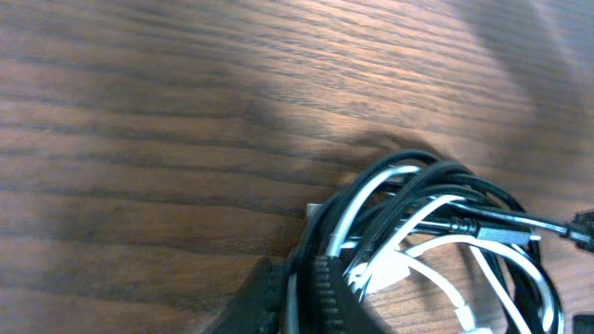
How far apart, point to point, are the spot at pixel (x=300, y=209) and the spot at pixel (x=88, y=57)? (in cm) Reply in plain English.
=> Looks like 9.0 centimetres.
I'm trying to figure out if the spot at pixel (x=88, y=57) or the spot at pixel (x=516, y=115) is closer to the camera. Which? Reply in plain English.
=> Should be the spot at pixel (x=88, y=57).
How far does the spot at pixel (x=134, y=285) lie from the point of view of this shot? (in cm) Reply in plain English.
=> Its depth is about 9.6 centimetres.
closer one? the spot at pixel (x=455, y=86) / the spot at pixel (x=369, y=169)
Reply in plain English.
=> The spot at pixel (x=369, y=169) is in front.
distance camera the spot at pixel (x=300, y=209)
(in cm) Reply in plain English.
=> Maybe 11.8 centimetres.
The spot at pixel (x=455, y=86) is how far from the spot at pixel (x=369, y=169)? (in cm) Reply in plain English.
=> Around 7.9 centimetres, point to point.
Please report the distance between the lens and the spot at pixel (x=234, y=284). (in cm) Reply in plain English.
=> Around 10.6 centimetres.
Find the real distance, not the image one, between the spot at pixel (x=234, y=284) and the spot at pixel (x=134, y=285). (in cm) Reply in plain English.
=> That's roughly 3.2 centimetres.
